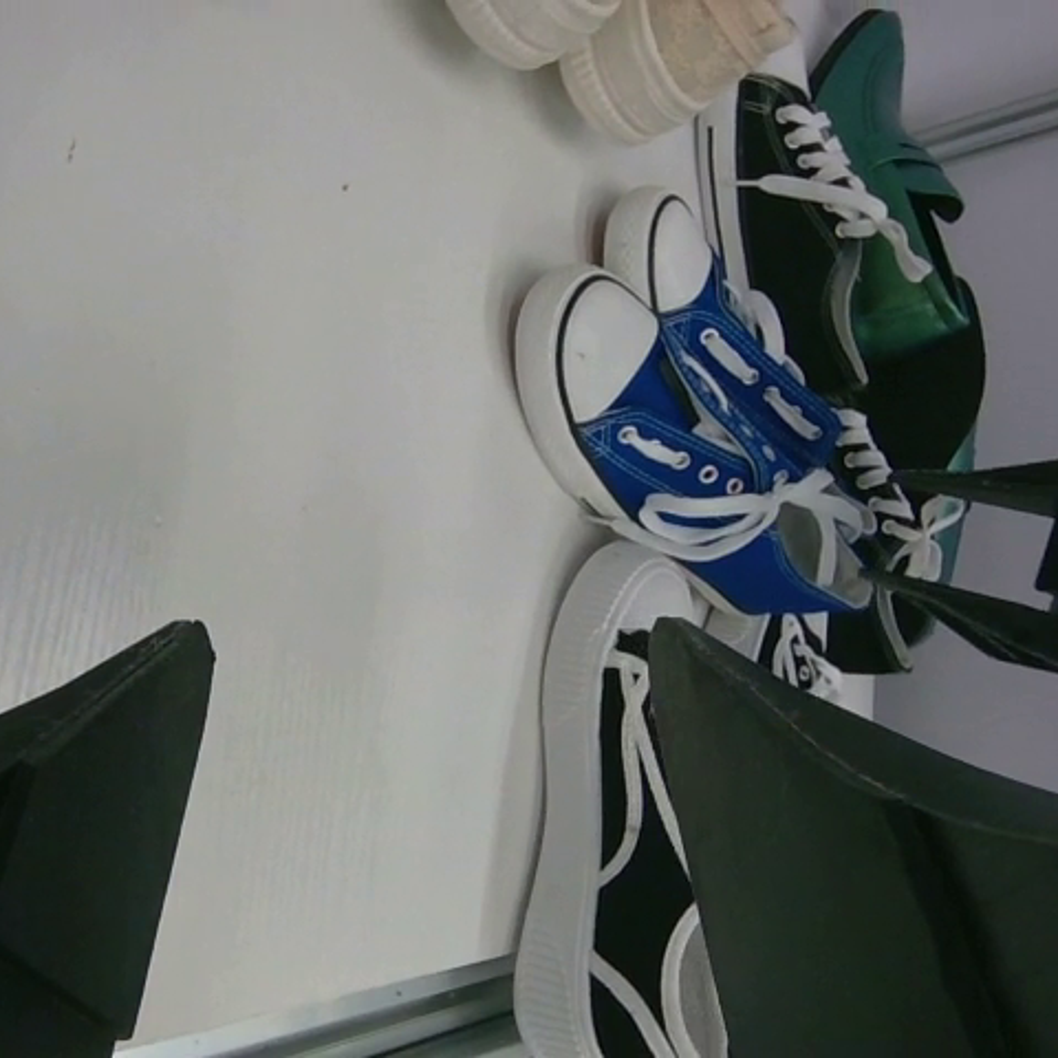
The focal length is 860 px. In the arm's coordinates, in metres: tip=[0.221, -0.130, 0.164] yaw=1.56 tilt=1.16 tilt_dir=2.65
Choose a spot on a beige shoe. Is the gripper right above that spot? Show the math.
Beige shoe: at (662, 56)
Where the gripper would land: (60, 623)
Gap right in the image ≈ 0.222 m
Gap up in the image ≈ 0.243 m
Image right, in the arm's axes = (cos(yaw), sin(yaw)) = (cos(1.56), sin(1.56)) = (0.011, 1.000)
Image up, in the arm's axes = (-sin(yaw), cos(yaw)) = (-1.000, 0.011)
Move = gap right × image right + gap up × image up = 0.222 × (0.011, 1.000) + 0.243 × (-1.000, 0.011) = (-0.241, 0.225) m
Target = tip + move = (0.221, -0.130) + (-0.241, 0.225) = (-0.020, 0.095) m
Distance to move = √((-0.241)² + 0.225²) = 0.330 m
Lined up (within 0.02 m)? 0.330 ≥ 0.02, so no
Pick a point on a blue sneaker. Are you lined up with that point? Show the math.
Blue sneaker: at (638, 428)
Where the gripper would land: (60, 623)
Gap right in the image ≈ 0.253 m
Gap up in the image ≈ 0.086 m
Image right, in the arm's axes = (cos(yaw), sin(yaw)) = (cos(1.56), sin(1.56)) = (0.011, 1.000)
Image up, in the arm's axes = (-sin(yaw), cos(yaw)) = (-1.000, 0.011)
Move = gap right × image right + gap up × image up = 0.253 × (0.011, 1.000) + 0.086 × (-1.000, 0.011) = (-0.083, 0.254) m
Target = tip + move = (0.221, -0.130) + (-0.083, 0.254) = (0.138, 0.124) m
Distance to move = √((-0.083)² + 0.254²) = 0.267 m
Lined up (within 0.02 m)? 0.267 ≥ 0.02, so no
